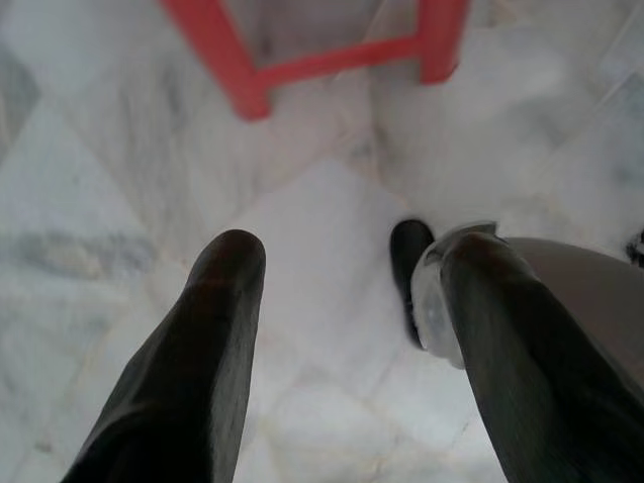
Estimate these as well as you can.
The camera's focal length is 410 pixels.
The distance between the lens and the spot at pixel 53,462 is 74.9 cm.
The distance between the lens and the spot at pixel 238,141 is 64.8 cm.
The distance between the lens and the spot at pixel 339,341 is 65.1 cm.
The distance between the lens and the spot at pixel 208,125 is 65.2 cm.
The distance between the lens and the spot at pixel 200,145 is 65.7 cm.
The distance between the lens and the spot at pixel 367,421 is 65.4 cm.
